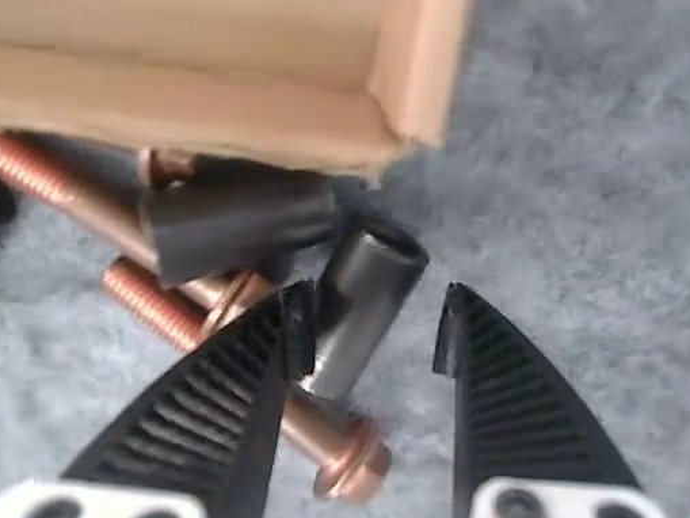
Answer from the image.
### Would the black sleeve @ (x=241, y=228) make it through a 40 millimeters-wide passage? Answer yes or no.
yes

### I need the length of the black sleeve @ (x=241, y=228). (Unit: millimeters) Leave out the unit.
34

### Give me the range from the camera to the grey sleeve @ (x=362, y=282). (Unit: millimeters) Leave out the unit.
119

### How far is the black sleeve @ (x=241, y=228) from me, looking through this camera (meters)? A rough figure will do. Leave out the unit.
0.11

